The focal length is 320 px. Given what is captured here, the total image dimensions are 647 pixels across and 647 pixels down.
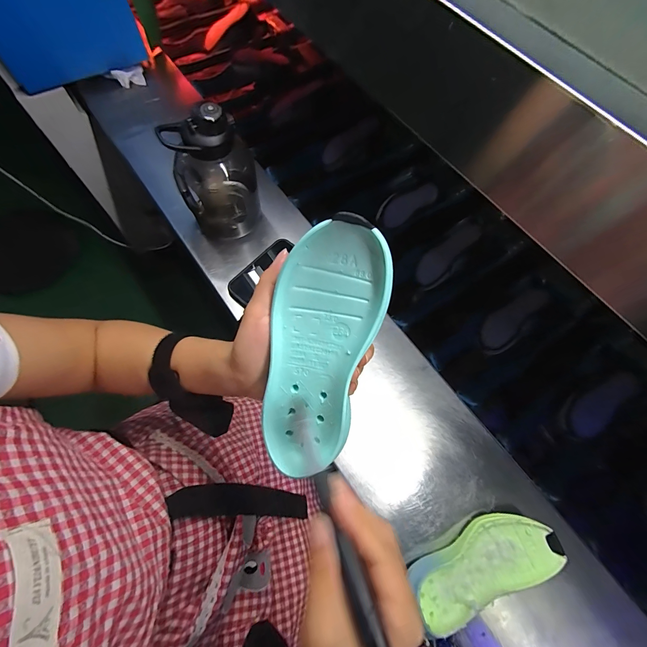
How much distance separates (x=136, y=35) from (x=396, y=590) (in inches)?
51.71

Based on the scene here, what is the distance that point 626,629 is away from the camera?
17.07 inches

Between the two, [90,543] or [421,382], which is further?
[421,382]

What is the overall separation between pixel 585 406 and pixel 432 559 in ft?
1.245

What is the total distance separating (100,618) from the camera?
19.3 centimetres

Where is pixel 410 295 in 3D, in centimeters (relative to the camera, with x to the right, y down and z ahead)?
(19.3, -6.2, 70.2)

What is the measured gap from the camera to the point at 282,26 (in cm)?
100.5

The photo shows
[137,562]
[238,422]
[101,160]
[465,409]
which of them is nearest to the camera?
[137,562]

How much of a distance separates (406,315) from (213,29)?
104.9 centimetres

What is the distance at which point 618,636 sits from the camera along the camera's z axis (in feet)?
1.418

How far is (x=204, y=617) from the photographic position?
0.311m

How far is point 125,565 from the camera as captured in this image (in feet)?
0.713

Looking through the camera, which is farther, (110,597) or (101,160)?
(101,160)

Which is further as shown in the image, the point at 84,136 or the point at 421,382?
the point at 84,136

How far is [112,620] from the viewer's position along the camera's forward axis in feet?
0.663

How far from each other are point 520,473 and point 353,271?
1.614 ft

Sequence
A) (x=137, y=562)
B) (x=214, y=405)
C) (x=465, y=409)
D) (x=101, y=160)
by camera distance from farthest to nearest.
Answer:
(x=101, y=160)
(x=465, y=409)
(x=214, y=405)
(x=137, y=562)

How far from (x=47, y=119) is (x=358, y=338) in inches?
42.91

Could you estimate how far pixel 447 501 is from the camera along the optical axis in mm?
481

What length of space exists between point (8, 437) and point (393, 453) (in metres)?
0.451

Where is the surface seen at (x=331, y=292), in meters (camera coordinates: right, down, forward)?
(0.006, -0.022, 0.231)

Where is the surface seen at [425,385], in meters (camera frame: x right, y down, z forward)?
(0.178, 0.108, 0.550)

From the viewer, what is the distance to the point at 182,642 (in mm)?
300
